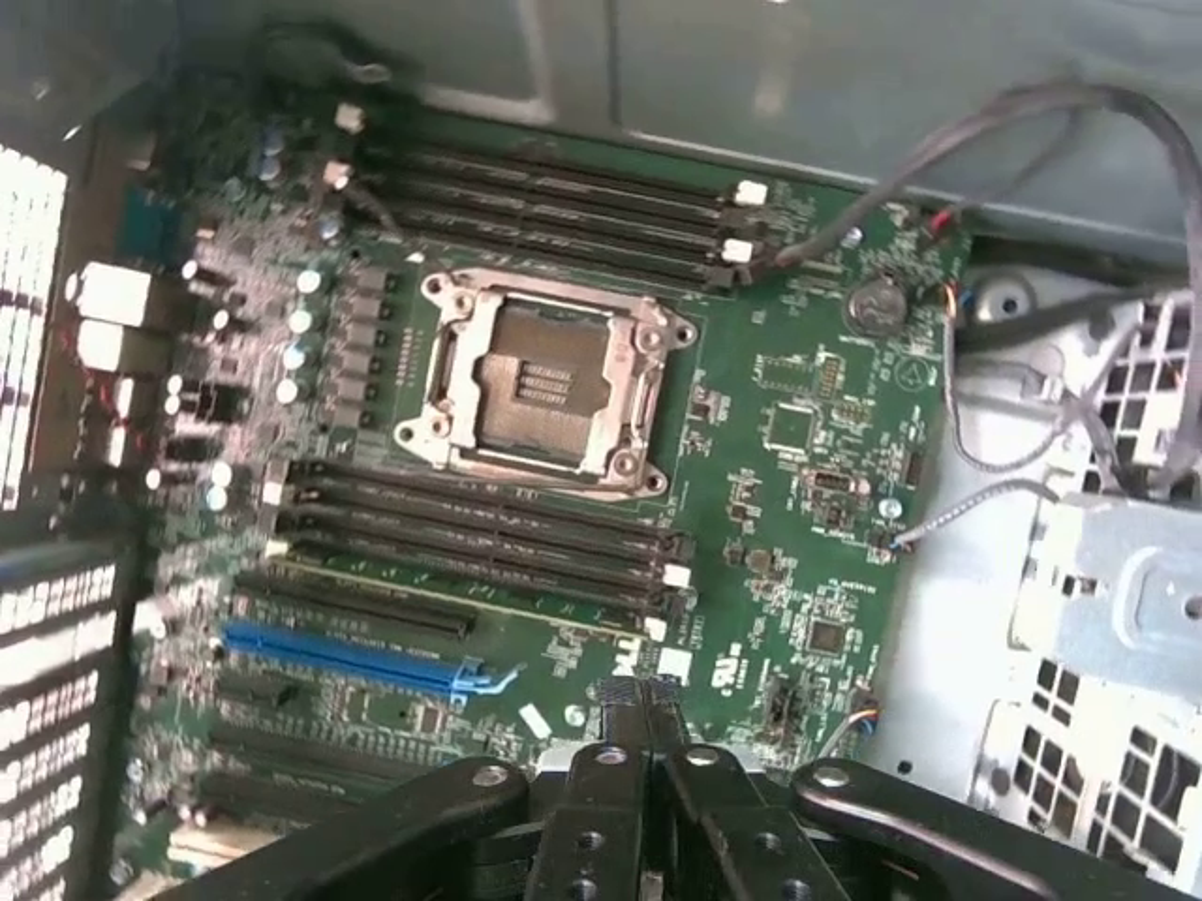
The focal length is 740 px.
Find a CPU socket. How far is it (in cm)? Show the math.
Location: (545, 380)
Edge pixels: (431, 364), (655, 403)
Size in pixels = sqrt((655 - 431)^2 + (403 - 364)^2) = 227 px
Real size ≈ 8.4 cm
Distance = focal length * real size / size in pixels = 740 * 8.4 / 227 = 27.4 cm
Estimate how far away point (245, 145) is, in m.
0.277
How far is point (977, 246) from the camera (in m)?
0.281
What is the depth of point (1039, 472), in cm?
28.1
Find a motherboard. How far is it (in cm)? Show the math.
Location: (498, 440)
Edge pixels: (141, 467), (896, 590)
Size in pixels = sqrt((896 - 141)^2 + (590 - 467)^2) = 765 px
Real size ≈ 29.2 cm
Distance = focal length * real size / size in pixels = 740 * 29.2 / 765 = 28.2 cm
